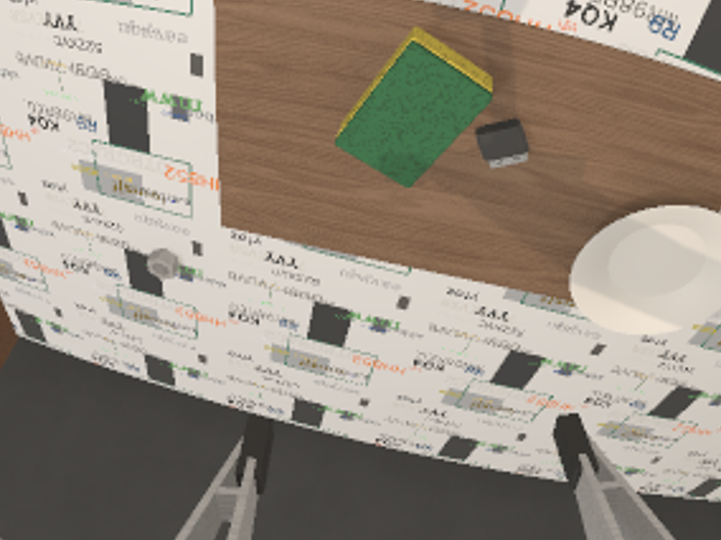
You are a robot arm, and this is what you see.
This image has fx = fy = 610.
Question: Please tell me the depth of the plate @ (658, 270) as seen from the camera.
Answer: 0.432 m

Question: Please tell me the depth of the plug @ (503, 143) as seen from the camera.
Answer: 0.369 m

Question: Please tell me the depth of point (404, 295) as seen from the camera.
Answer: 0.514 m

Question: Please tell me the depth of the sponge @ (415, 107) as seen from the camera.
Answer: 0.345 m

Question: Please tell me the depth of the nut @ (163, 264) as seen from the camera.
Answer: 0.523 m

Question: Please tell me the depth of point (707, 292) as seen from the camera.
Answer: 0.430 m

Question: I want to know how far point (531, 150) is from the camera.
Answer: 0.382 m

